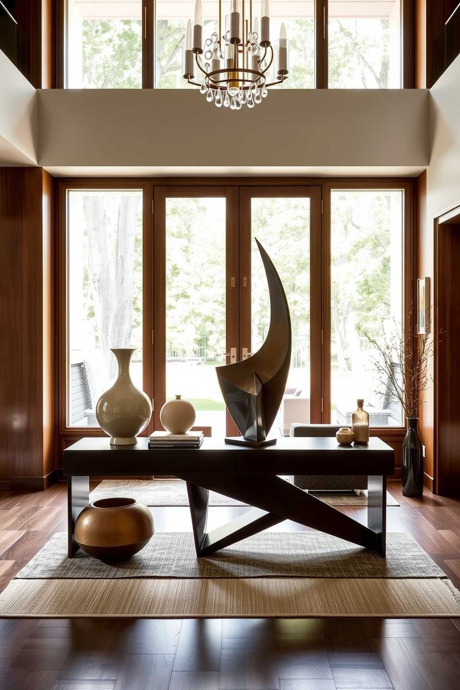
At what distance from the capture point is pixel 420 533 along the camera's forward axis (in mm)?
3678

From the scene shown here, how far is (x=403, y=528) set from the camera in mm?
3785

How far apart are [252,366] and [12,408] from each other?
2.63 metres

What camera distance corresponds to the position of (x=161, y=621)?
252 cm

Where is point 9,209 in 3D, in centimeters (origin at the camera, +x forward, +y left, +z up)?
(485, 189, 116)

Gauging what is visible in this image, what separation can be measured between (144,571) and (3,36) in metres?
3.98

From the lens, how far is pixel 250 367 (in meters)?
3.26

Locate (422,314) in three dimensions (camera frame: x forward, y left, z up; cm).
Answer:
(490, -166, 26)

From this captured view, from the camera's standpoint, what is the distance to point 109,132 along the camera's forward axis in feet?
15.9

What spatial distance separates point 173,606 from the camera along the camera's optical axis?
2.64 m

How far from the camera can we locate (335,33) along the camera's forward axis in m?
5.15

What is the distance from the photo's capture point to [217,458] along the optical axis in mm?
3121

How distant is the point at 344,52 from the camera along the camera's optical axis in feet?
16.8

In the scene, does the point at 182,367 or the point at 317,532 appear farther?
the point at 182,367

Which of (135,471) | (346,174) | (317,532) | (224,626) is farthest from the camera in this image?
(346,174)

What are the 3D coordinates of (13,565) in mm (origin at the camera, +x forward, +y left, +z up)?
(3148, 1203, -1226)

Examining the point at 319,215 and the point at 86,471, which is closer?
the point at 86,471

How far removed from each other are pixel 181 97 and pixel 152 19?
93cm

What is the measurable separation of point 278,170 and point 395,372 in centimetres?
214

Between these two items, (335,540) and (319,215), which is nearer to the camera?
(335,540)

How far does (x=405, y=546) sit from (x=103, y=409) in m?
1.98

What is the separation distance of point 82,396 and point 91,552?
2481 mm

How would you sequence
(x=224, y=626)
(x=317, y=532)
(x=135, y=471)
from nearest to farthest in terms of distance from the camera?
1. (x=224, y=626)
2. (x=135, y=471)
3. (x=317, y=532)
